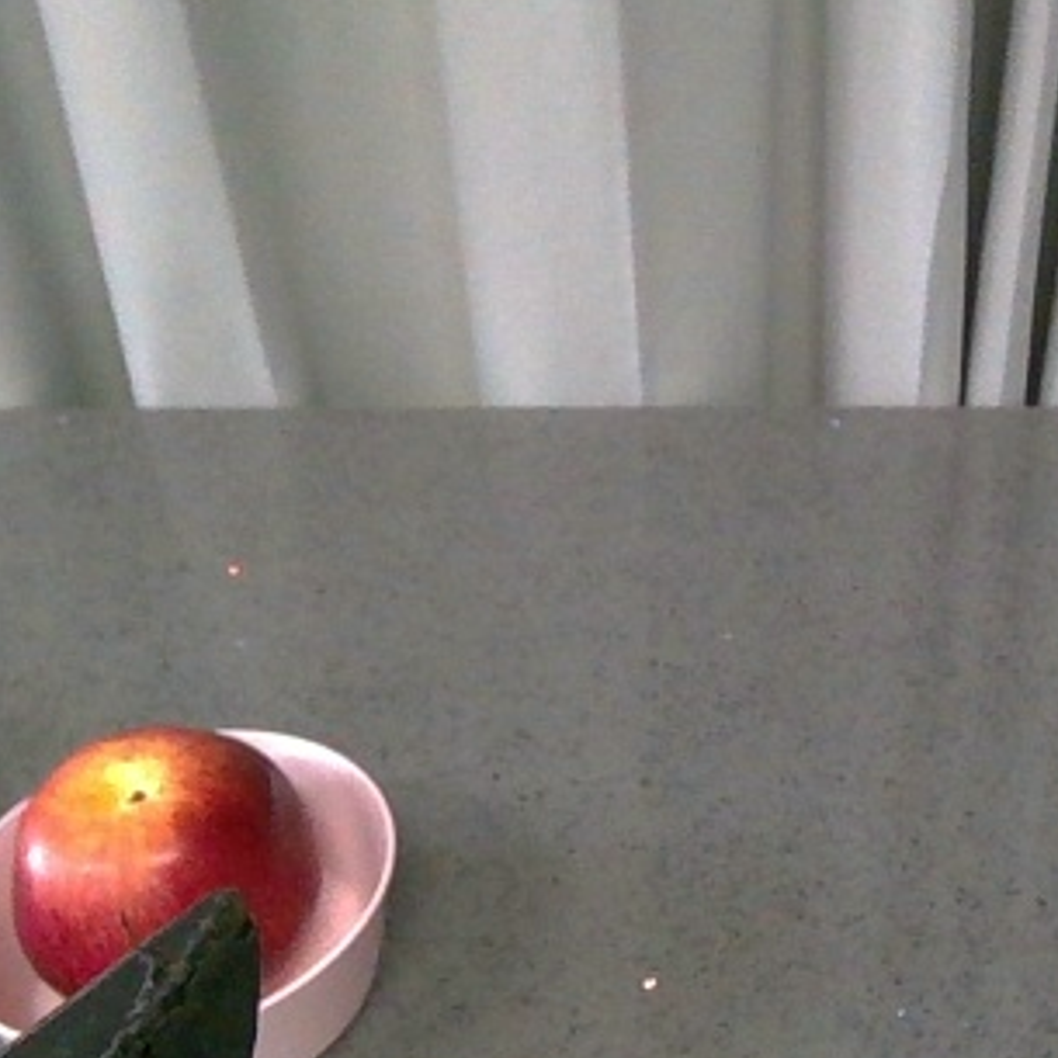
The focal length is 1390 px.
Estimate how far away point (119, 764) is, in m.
0.359
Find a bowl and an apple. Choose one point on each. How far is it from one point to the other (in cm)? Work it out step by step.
Bowl: at (310, 1000), depth: about 36.4 cm
Apple: at (154, 820), depth: about 34.8 cm
Difference across the image: about 6.1 cm
Depth difference = 36.4 - 34.8 = 1.6 cm
Total distance = sqrt(difference across the image^2 + depth difference^2) = sqrt(6.1^2 + 1.6^2) = 6.3 cm
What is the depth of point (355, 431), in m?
0.720
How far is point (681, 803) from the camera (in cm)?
46.9
